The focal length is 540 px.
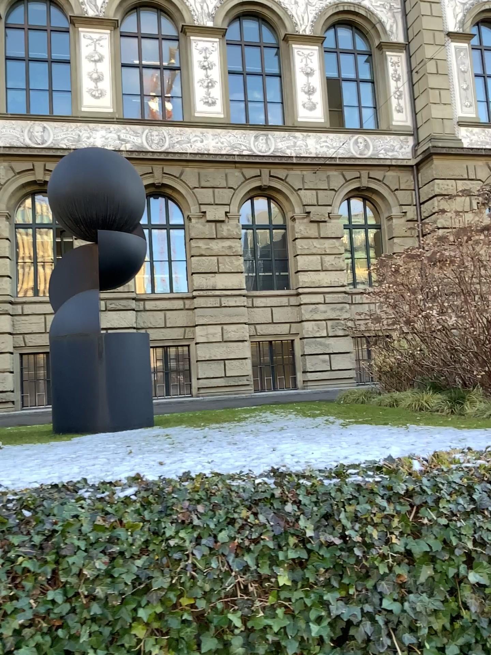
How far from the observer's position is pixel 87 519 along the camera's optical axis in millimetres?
2082

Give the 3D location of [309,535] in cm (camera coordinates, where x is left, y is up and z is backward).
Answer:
(-26, -84, -214)

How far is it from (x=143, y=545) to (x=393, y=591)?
1.00m

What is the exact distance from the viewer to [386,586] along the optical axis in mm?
2141

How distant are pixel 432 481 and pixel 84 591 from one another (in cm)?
155

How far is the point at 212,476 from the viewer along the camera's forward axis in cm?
254

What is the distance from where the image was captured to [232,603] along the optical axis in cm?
205

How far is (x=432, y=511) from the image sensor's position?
7.69 feet

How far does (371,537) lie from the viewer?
7.29 feet

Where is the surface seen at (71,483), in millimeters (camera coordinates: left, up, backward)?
(785, -741, -2465)

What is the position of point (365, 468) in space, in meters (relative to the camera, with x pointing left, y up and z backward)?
(-0.59, -0.72, -2.65)

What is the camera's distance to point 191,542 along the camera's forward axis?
207 cm

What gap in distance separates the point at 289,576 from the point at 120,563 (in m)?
0.64

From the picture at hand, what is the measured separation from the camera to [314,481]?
2408 mm

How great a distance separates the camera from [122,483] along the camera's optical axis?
244 cm
